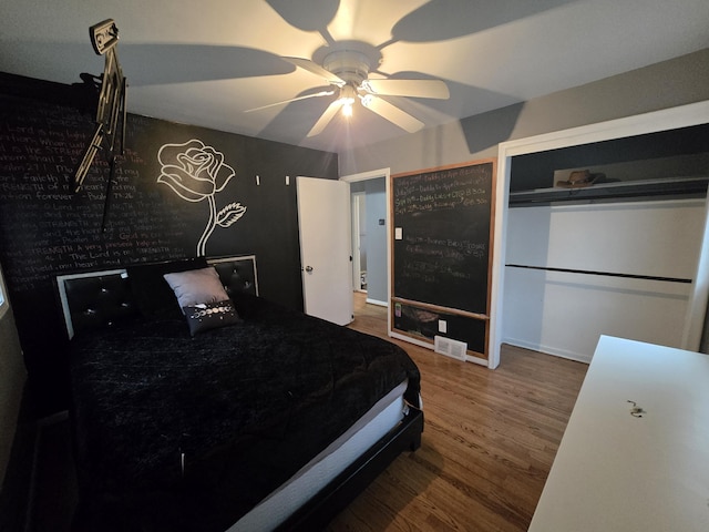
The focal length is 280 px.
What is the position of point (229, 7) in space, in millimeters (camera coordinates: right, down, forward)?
(-566, -1174, 1266)

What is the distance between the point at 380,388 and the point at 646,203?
285cm

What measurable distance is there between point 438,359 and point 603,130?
240 centimetres

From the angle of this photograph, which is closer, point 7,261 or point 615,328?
point 7,261

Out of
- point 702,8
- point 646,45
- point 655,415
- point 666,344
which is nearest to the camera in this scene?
point 655,415

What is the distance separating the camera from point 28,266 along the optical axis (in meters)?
2.00

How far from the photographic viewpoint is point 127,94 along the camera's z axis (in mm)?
2096

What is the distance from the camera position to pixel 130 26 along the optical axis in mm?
1371

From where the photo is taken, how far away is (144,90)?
2.01m

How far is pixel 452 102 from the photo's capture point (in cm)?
232

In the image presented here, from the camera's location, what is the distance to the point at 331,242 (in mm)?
3730

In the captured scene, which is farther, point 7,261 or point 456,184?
point 456,184

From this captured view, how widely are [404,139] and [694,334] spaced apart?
283 centimetres

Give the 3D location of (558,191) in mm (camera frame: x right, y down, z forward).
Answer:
(2001, -732, 2730)

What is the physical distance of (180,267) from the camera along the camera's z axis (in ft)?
8.02

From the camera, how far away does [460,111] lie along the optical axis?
2514 millimetres

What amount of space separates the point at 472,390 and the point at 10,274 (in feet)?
11.9

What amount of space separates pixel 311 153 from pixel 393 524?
3609mm

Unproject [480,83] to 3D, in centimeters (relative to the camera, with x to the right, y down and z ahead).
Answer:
(91, -132, 202)

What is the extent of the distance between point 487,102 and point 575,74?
0.58 meters

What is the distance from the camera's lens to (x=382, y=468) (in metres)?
1.52

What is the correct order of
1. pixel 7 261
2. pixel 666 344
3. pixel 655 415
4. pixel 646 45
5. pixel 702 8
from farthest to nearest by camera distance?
1. pixel 666 344
2. pixel 7 261
3. pixel 646 45
4. pixel 702 8
5. pixel 655 415

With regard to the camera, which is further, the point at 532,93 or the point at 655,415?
the point at 532,93
